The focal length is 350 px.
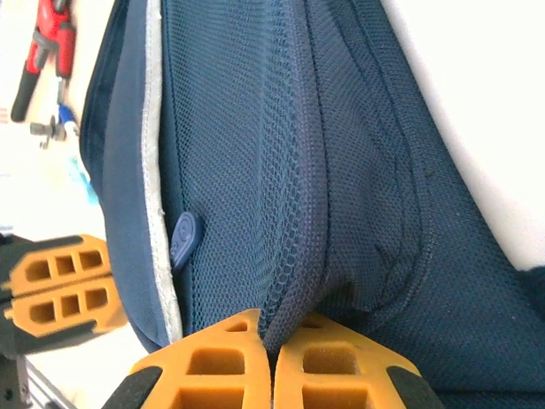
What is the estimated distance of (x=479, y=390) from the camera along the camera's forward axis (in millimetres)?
102

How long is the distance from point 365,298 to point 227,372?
0.043 meters

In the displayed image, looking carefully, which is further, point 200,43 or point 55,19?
point 55,19

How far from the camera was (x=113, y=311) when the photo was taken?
0.185m

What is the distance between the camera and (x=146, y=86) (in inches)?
5.56

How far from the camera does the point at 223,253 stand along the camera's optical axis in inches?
4.41

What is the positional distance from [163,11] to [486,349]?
0.170m

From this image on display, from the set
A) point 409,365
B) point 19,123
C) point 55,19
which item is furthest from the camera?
point 19,123

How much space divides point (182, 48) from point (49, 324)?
147 mm

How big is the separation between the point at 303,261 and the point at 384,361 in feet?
0.080

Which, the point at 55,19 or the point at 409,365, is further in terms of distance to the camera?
the point at 55,19

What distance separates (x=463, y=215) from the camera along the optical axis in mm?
114

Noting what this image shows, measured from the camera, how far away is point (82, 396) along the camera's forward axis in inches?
18.91

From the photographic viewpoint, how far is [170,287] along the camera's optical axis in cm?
12.4

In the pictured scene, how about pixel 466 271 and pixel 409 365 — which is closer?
pixel 409 365

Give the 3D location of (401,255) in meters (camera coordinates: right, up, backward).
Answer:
(0.039, -0.015, -0.104)

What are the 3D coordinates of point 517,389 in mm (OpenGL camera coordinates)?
(72, -54, -102)

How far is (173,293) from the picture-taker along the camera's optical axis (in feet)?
0.404

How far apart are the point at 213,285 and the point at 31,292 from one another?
121 millimetres

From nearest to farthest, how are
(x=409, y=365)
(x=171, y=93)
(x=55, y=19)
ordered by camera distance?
(x=409, y=365) < (x=171, y=93) < (x=55, y=19)

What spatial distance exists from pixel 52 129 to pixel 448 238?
1.671 feet

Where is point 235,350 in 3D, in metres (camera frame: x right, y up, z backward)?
(-0.008, -0.030, -0.072)

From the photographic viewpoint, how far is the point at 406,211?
108 mm
